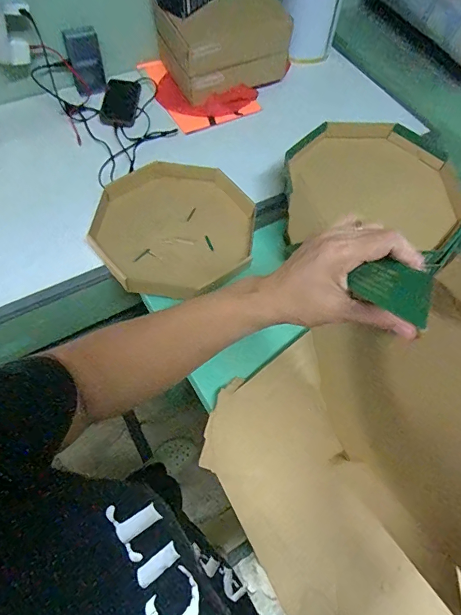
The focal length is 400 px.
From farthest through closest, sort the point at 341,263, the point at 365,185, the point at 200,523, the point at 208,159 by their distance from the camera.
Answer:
the point at 200,523 > the point at 208,159 > the point at 365,185 > the point at 341,263

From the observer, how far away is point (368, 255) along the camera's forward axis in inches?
11.06

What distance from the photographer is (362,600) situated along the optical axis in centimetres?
49.2

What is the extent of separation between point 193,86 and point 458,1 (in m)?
0.707

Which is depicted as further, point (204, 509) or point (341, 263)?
point (204, 509)

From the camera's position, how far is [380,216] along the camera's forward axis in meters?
0.819

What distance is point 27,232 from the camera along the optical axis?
894mm

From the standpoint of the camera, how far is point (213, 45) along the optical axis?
92.1 centimetres

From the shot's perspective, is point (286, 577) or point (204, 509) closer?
point (286, 577)

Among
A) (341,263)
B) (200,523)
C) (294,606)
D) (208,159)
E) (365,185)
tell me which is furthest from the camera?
(200,523)

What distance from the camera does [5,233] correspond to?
2.831ft

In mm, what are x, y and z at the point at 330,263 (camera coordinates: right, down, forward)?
(72, -32, 287)

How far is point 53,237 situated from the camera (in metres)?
0.890

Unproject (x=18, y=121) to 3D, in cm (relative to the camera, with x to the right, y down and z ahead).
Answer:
(-48.1, -42.4, 90.4)

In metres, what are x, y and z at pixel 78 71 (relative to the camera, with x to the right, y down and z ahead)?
(-0.352, -0.548, 0.924)

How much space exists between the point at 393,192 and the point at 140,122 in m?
0.590

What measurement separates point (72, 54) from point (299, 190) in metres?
0.605

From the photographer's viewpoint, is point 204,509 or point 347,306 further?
point 204,509

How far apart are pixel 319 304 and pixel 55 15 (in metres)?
0.902

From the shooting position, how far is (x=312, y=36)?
1013mm

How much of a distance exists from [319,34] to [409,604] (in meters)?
1.194

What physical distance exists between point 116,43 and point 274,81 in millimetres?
393

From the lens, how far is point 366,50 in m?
1.218
